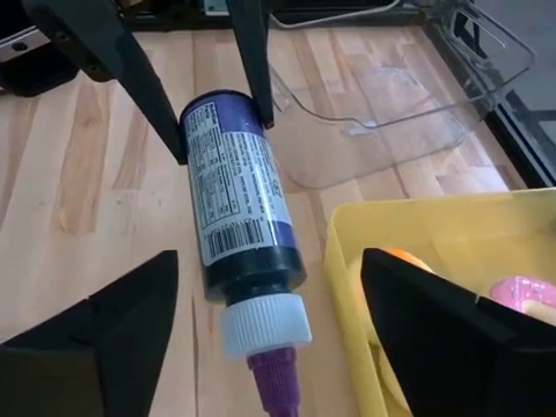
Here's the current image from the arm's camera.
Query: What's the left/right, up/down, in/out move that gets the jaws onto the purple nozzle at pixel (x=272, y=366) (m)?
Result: Move the gripper 0.003 meters left, 0.023 meters down and 0.013 meters back.
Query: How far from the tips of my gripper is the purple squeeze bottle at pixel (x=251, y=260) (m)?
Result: It's 0.009 meters.
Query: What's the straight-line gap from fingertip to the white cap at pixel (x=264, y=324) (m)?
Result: Estimated at 0.016 meters.
